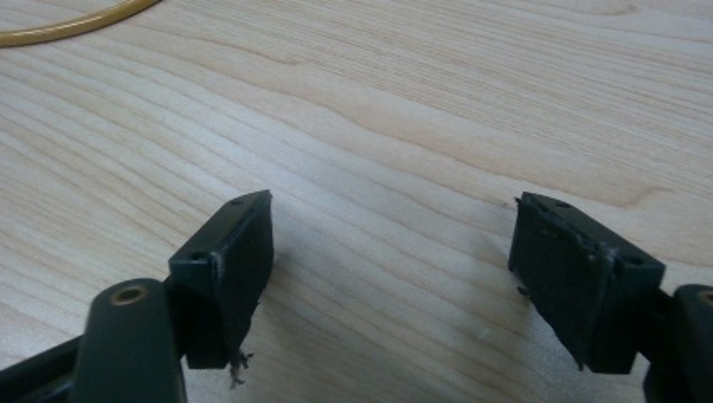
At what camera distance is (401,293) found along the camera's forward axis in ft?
0.337

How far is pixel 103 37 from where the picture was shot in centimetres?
15.5

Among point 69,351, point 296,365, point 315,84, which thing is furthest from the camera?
point 315,84

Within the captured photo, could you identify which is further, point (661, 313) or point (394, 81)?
point (394, 81)

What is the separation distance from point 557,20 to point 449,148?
0.290 ft

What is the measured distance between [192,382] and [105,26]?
0.511ft

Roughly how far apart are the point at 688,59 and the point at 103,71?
235mm

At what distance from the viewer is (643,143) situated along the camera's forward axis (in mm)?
127

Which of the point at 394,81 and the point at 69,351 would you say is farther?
the point at 394,81

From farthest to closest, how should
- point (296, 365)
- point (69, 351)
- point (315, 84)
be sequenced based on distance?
point (315, 84) → point (296, 365) → point (69, 351)

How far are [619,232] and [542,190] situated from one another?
0.025m

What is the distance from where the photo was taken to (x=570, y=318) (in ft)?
0.230

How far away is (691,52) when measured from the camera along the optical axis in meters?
0.148

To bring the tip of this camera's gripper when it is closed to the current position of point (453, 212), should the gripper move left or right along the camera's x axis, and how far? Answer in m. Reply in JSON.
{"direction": "right", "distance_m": 0.022}

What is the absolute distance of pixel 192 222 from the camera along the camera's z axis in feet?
0.372

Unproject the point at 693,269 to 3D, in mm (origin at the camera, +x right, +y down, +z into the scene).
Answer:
(98, 20, 106)

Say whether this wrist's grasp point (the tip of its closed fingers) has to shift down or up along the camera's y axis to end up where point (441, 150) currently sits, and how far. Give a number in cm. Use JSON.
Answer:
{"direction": "up", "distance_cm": 2.4}

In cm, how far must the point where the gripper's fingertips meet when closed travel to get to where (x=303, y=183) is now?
3.0

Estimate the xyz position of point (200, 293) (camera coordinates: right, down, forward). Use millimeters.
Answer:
(-27, 16, 64)

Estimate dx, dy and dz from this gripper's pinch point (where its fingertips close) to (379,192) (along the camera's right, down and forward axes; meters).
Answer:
(-0.001, -0.009, 0.006)

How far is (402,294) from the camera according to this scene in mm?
102

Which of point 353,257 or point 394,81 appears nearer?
point 353,257

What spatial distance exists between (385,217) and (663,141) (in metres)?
0.103

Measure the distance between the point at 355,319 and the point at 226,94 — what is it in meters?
0.096

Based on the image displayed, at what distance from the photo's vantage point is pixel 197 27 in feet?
0.515

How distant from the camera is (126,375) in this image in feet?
0.149

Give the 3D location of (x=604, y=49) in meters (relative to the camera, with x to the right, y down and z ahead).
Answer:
(0.103, -0.063, 0.150)
